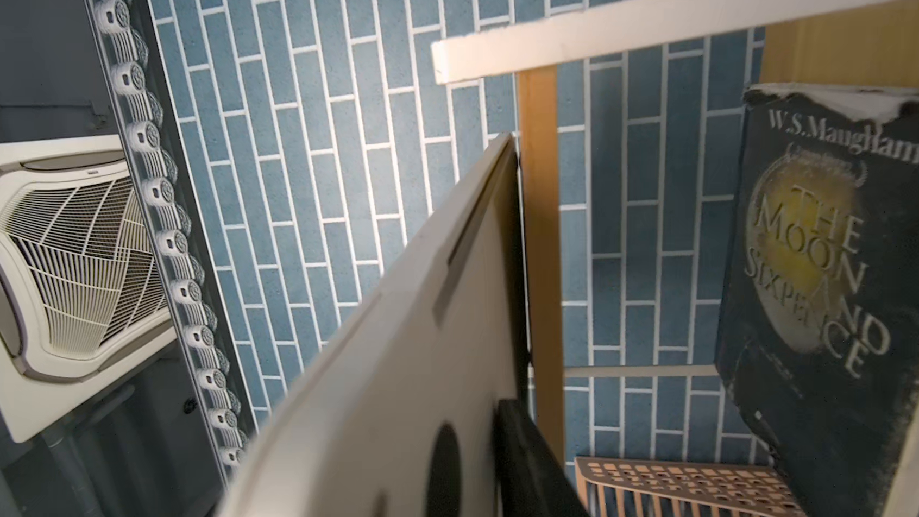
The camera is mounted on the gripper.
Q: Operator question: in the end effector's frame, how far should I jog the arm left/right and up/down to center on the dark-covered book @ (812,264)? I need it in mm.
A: 206 mm right, then 28 mm down.
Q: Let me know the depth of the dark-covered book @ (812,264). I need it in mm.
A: 201 mm.
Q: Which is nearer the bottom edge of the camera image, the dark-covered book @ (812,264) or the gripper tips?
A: The gripper tips.
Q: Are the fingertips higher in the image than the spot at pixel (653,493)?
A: Yes.
